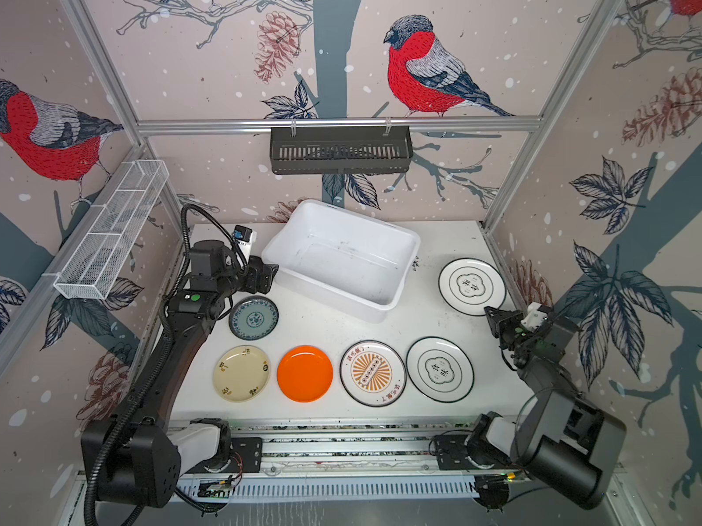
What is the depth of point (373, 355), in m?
0.902
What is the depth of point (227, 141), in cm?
102.1
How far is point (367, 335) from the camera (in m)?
0.949
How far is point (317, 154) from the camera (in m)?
1.077
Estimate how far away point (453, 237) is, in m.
1.204
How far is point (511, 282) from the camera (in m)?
1.124
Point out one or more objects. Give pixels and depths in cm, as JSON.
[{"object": "green blue floral plate", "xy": [253, 318], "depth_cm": 98.5}, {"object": "white plate orange sunburst", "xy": [372, 372], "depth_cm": 86.8}, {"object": "white wire mesh shelf", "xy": [121, 206], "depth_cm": 85.4}, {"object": "white plastic bin", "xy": [353, 261], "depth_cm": 112.8}, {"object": "cream yellow plate", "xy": [242, 371], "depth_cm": 87.6}, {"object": "black hanging wire basket", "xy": [327, 150], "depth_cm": 107.1}]
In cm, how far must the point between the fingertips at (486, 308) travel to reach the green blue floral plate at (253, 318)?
67.5
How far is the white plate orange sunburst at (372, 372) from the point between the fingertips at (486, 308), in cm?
36.1
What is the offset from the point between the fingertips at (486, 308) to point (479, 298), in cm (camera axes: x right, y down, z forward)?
-1.0, -2.4, 1.8
